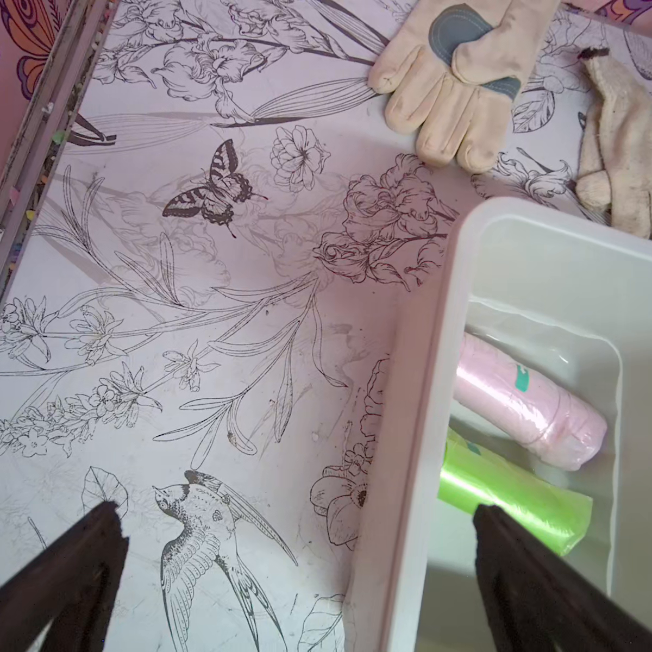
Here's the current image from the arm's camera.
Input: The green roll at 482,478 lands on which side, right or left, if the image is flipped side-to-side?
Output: Left
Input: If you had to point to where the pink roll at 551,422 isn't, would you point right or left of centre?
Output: Left
